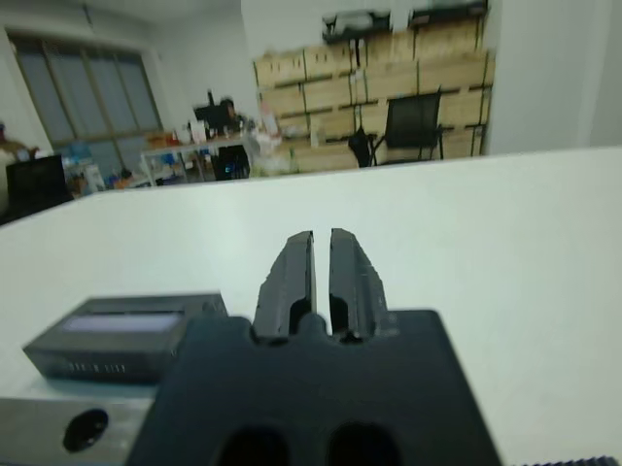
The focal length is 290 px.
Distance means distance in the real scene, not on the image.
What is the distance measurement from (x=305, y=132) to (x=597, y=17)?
7.051 ft

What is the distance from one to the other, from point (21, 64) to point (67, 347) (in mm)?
4515

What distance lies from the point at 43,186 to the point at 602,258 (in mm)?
2355

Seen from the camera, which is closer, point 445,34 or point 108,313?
point 108,313

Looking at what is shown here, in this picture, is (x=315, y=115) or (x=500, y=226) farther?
(x=315, y=115)

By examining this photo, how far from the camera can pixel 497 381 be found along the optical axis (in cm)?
13.4

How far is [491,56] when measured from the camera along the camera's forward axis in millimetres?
2063

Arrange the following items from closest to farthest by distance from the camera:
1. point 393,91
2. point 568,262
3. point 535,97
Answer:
point 568,262 → point 535,97 → point 393,91

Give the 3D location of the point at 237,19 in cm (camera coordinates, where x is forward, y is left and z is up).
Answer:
(325.9, 95.3, 262.2)

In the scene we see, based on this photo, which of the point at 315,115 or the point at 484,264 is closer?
the point at 484,264

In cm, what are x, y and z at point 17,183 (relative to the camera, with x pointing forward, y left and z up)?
(153.2, 166.4, 36.1)

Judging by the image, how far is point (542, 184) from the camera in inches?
14.78

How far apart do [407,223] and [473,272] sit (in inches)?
4.52

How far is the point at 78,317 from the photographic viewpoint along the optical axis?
19.1 centimetres

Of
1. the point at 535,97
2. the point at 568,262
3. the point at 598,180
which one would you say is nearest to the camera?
the point at 568,262

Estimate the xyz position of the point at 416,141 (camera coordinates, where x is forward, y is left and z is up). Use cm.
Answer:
(206.7, -68.2, 77.8)

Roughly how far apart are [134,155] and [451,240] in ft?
15.89

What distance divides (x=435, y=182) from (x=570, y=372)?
370mm

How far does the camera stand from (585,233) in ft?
0.81

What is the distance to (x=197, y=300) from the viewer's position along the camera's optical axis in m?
0.19

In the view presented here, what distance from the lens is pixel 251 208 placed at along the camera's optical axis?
471 mm

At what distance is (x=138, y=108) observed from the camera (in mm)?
4093

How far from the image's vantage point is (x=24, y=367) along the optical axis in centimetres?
18.7
